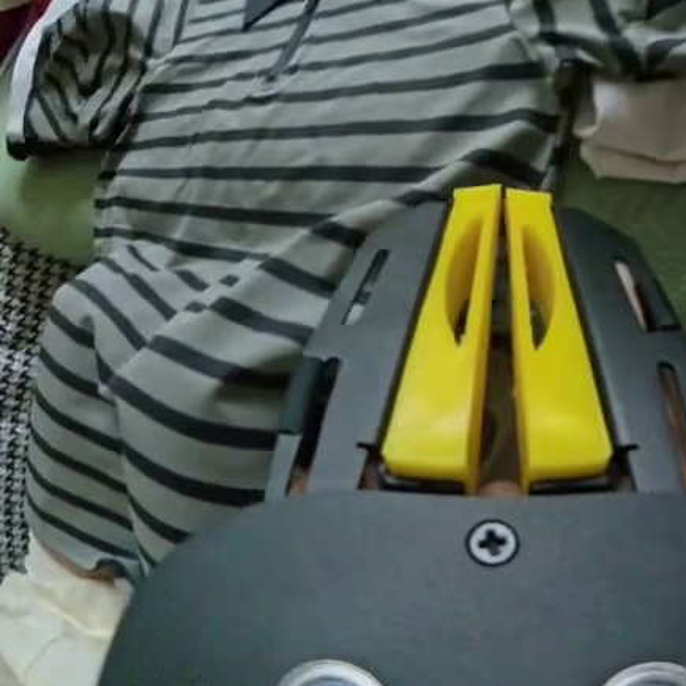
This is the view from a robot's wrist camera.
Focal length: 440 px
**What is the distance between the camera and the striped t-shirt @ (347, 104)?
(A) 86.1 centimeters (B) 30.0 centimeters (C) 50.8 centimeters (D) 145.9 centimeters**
(B)

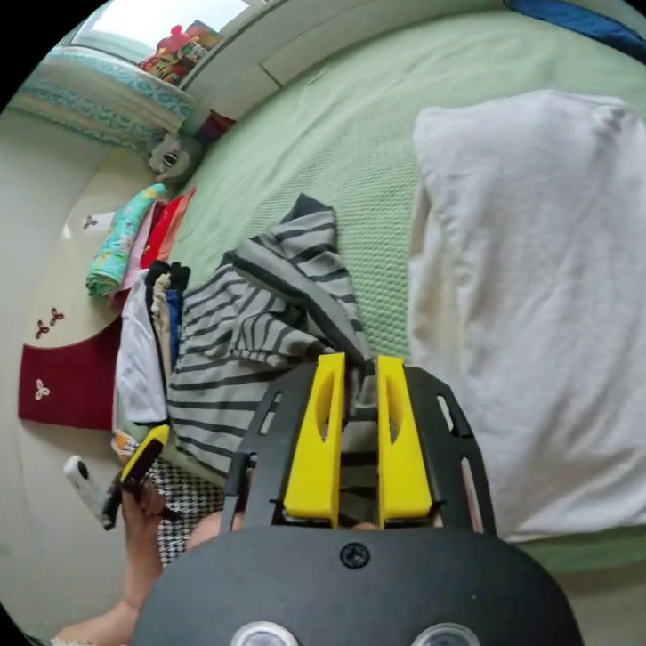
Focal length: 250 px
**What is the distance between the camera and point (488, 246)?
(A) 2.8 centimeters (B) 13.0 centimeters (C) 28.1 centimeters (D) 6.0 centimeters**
(B)

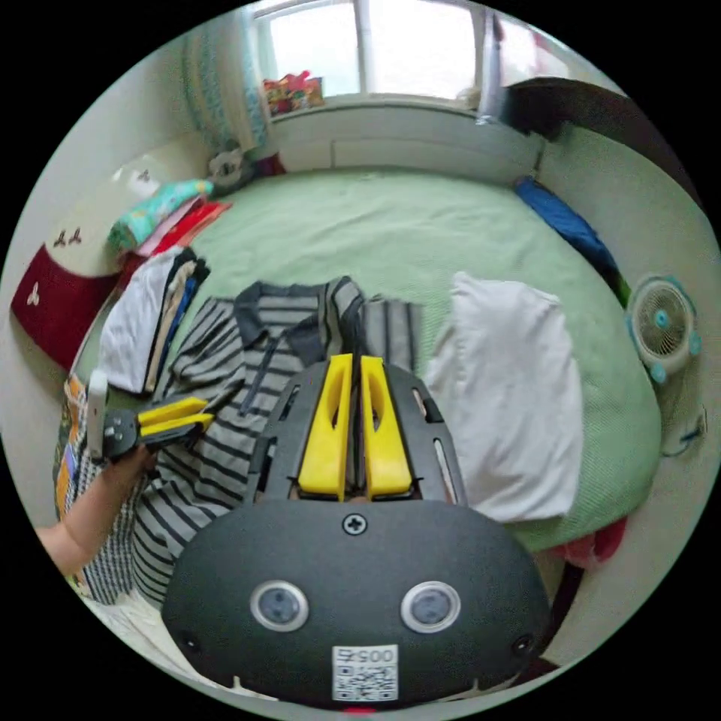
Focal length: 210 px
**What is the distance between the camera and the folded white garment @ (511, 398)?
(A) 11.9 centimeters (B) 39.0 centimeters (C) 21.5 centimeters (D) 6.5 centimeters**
(C)

